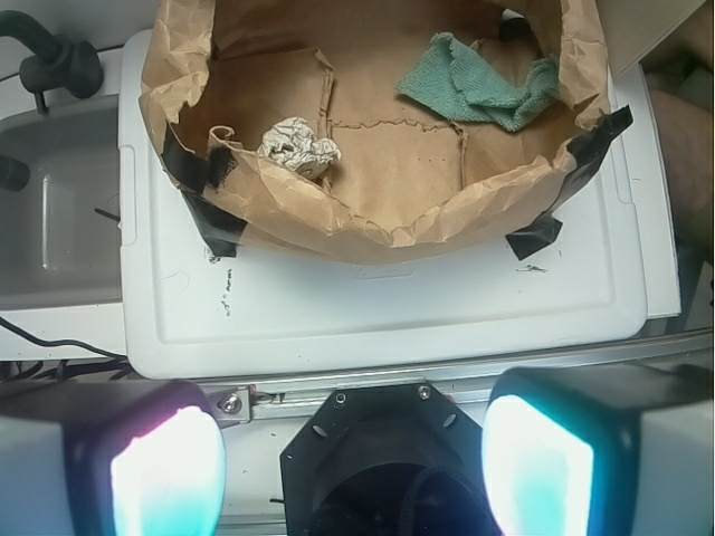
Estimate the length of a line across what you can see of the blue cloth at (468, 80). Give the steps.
True size: about 10.2 cm
Edges: (415, 68), (552, 101)
Size in pixels = sqrt((552 - 415)^2 + (101 - 68)^2) = 141 px
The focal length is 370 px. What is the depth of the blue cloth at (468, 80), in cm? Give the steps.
Distance from the camera = focal length * true size / size in pixels = 370 * 10.2 / 141 = 26.8 cm
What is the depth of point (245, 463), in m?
0.292
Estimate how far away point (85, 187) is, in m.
0.340
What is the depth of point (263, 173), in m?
0.159
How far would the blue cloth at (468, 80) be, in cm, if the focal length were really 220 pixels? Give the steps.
Distance from the camera = focal length * true size / size in pixels = 220 * 10.2 / 141 = 15.9 cm
